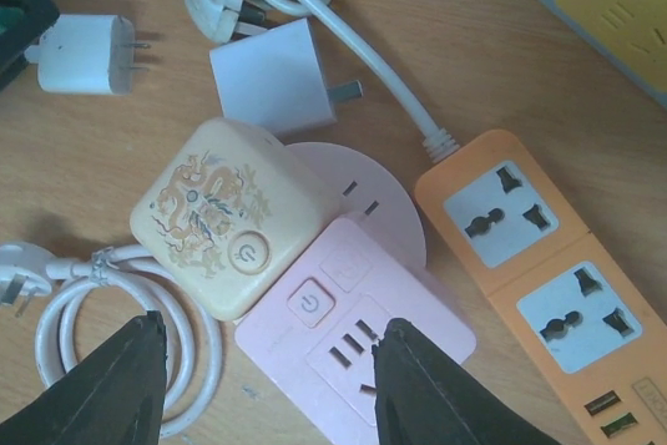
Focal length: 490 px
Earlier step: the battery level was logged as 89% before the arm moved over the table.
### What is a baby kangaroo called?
A joey.

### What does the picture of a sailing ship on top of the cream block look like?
It's a dragon design, not a ship.

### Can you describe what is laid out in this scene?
Several power strips, socket blocks and white plug adapters are gathered on a wooden surface, along with a coiled white cable. A decorated cream block and a pink one sit near the middle, with an orange strip on the right. Two dark gripper fingers reach in from the bottom edge.

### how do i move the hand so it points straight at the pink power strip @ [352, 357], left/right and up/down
Right 26 mm / down 51 mm.

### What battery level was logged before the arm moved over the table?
The logged battery level was 89%.

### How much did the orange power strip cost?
I can't tell its price from the photo.

